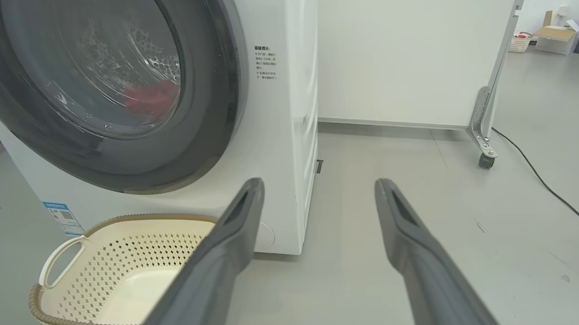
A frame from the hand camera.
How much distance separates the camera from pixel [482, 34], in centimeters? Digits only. 79.9
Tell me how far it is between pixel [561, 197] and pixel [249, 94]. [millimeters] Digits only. 938
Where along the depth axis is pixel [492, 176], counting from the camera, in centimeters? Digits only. 85.7
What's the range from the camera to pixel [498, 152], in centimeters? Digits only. 97.6
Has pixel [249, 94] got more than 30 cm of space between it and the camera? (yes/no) yes
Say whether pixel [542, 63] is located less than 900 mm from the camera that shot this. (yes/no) no
